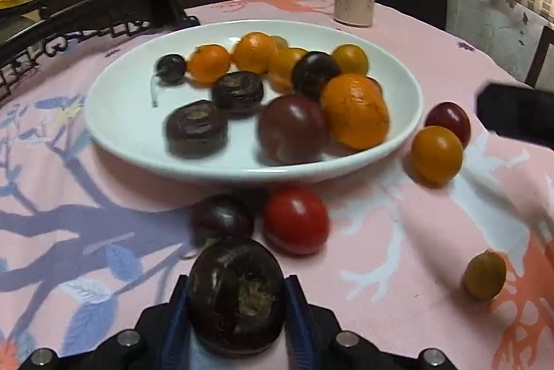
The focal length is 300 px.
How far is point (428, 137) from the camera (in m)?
0.147
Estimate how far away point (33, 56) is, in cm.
29.8
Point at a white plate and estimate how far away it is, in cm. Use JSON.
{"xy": [121, 126], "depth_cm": 19.3}
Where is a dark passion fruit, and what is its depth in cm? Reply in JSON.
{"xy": [235, 296], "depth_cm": 10.2}
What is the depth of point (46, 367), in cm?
6.0
